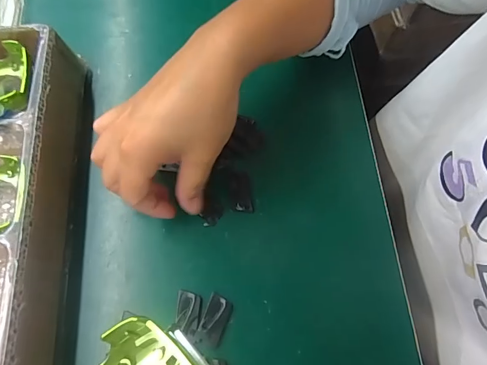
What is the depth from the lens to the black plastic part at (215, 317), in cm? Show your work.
Edges: (223, 297), (206, 348)
True size parallel to the image plane ≈ 3.7 cm
Size in pixels = √((223 - 206)² + (348 - 297)²) = 54 px
Focal length ≈ 370 px
Depth = focal length × true size / size in pixels = 370 × 3.7 / 54 = 25.4 cm
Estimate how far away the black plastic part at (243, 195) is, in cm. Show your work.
Edges: (238, 171), (243, 212)
True size parallel to the image plane ≈ 3.3 cm
Size in pixels = √((243 - 238)² + (212 - 171)²) = 41 px
Depth = focal length × true size / size in pixels = 370 × 3.3 / 41 = 29.8 cm
